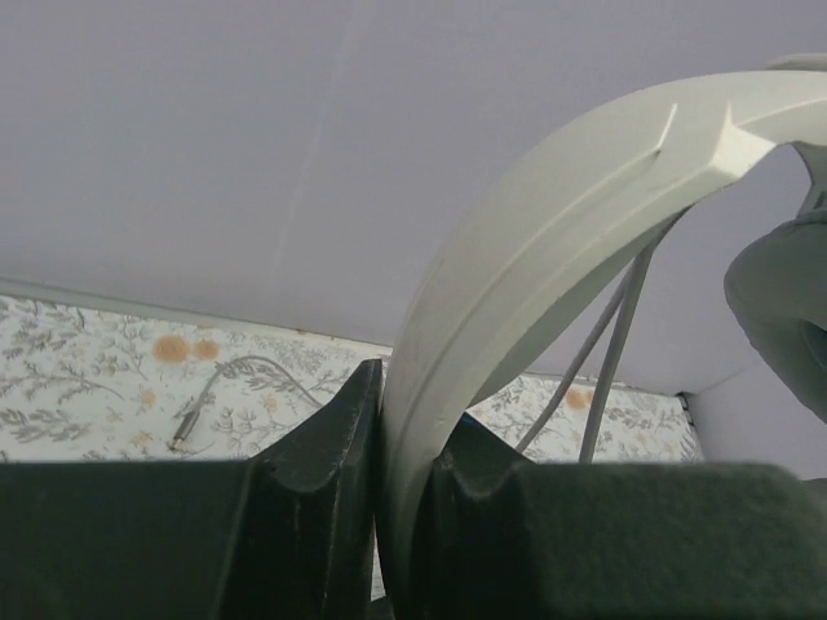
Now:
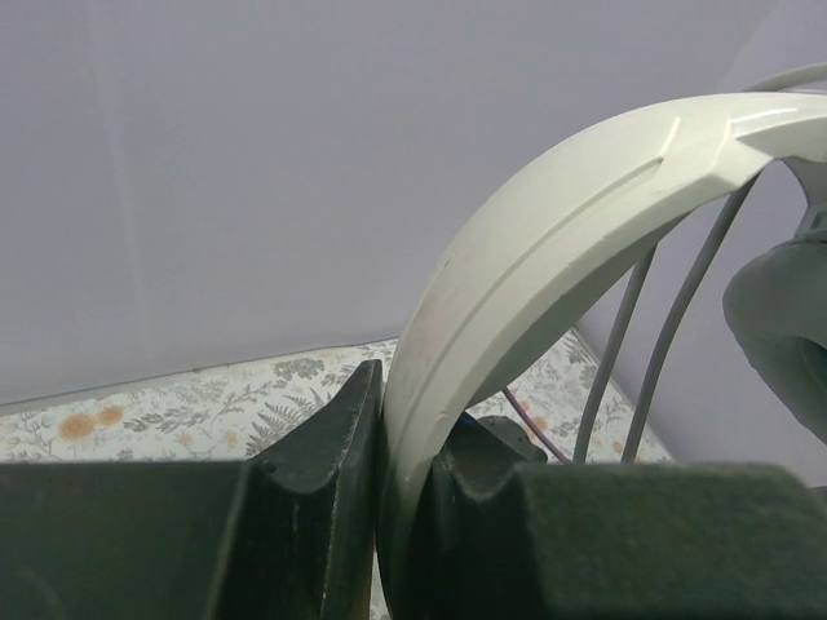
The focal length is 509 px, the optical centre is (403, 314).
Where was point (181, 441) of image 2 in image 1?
[265, 404]
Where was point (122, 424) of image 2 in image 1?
[214, 363]
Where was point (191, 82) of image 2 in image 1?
[448, 36]
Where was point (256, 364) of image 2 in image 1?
[361, 347]
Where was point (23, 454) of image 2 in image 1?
[114, 359]
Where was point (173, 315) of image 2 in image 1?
[305, 272]
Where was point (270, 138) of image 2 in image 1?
[497, 127]
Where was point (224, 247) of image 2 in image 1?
[389, 223]
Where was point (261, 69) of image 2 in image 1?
[530, 47]
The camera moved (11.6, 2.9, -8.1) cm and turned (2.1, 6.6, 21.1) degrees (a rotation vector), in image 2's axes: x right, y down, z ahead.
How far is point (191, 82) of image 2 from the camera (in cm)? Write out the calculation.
Same point in image 1: (448, 36)
Lens distortion: small
Corrected for the turn = (448, 36) rotated by (-2.1, -6.6, -21.1) degrees = (292, 70)
Disparity in x = 292 − 191 = 101 px
Pixels from centre = 292 − 403 = -111 px
Depth = (focal length × move right − pixels from centre × move ahead) ÷ disparity = (509 × 11.6 − (-111) × (-8.1)) ÷ 101 = (5904.4 − 899.1) ÷ 101 = 5005.3 ÷ 101 = 49.6 cm
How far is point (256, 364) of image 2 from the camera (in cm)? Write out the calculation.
Same point in image 1: (361, 347)
Lens distortion: small
Corrected for the turn = (361, 347) rotated by (-2.1, -6.6, -21.1) degrees = (321, 390)
Disparity in x = 321 − 256 = 65 px
Pixels from centre = 321 − 403 = -82 px
Depth = (focal length × move right − pixels from centre × move ahead) ÷ disparity = (509 × 11.6 − (-82) × (-8.1)) ÷ 65 = (5904.4 − 664.2) ÷ 65 = 5240.2 ÷ 65 = 80.6 cm
